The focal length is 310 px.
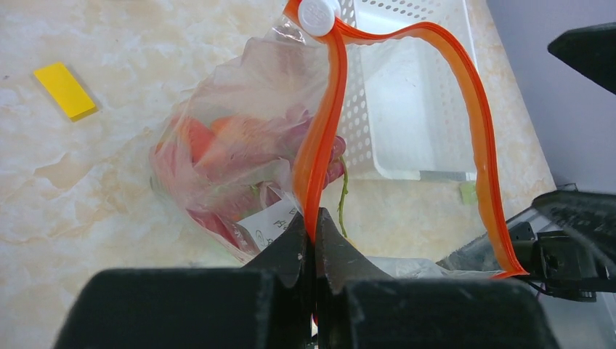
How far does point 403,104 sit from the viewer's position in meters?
0.49

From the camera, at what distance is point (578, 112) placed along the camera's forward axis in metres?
0.63

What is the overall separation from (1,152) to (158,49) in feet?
0.56

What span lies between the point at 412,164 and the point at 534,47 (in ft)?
1.46

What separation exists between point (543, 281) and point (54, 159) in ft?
1.95

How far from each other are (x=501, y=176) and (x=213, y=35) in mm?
531

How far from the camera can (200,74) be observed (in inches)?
14.08

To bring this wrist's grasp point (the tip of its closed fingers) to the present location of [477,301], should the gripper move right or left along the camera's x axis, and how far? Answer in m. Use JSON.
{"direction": "right", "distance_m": 0.017}

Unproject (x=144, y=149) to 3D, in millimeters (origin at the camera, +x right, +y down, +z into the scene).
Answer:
(-171, -26, 316)

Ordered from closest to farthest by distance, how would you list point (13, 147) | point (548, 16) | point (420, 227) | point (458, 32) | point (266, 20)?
point (13, 147), point (266, 20), point (420, 227), point (458, 32), point (548, 16)

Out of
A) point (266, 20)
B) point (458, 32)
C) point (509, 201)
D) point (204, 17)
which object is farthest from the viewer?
point (509, 201)

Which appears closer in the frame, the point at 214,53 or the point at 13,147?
the point at 13,147

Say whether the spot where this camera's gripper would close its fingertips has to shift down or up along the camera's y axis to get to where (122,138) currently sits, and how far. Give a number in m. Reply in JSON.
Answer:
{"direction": "up", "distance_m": 0.055}

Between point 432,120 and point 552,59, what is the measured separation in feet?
1.16

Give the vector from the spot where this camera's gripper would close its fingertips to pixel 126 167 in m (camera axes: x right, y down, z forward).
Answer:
(-0.183, -0.026, 0.157)

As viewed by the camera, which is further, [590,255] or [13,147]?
[590,255]

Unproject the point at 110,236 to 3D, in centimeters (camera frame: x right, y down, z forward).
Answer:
(-18.8, 5.8, 28.9)

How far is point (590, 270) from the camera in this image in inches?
15.03

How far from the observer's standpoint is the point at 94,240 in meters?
0.28

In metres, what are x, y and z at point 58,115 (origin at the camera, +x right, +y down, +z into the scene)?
(-0.238, -0.055, 0.289)

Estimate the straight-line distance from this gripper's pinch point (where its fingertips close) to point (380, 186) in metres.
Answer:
0.31

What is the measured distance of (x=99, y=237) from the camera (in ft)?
0.94

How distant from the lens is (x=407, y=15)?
52.8 cm

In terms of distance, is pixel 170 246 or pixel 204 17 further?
pixel 204 17

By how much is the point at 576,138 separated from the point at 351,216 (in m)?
0.56

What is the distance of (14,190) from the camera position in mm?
265

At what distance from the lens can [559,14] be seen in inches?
23.98
